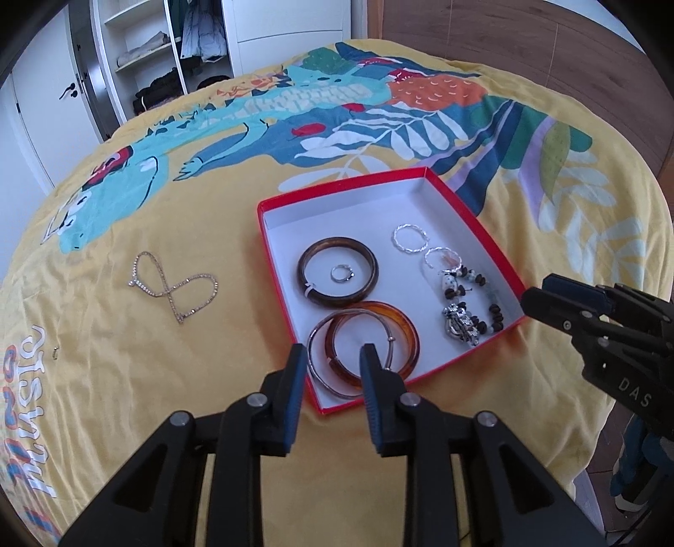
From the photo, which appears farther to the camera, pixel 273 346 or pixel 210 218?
pixel 210 218

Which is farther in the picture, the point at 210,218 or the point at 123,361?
the point at 210,218

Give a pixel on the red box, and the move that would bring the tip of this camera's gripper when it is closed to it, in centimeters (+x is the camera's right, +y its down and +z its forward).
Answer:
[480, 234], offset (14.9, -8.5, 9.8)

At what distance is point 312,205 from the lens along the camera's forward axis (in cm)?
27.0

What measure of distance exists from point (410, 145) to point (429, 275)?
10.05 inches

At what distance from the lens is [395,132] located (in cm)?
38.7

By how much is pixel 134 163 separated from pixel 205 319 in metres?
0.53

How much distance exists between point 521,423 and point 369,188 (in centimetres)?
28.2

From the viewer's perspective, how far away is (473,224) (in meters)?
0.23

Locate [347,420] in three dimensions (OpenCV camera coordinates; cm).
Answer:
(1.0, 10.0, 17.0)

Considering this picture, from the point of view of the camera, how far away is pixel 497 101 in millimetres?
353

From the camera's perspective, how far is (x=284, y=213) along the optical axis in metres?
0.27

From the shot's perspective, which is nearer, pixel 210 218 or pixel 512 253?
pixel 512 253

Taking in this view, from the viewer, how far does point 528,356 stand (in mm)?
174

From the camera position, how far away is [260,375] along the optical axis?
0.623 ft

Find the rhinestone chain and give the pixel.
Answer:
[176,289]

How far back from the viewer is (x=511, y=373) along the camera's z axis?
17.0 cm

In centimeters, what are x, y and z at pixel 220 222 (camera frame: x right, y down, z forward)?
(-13.7, -7.4, 28.6)

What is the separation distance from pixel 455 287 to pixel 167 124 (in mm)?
814
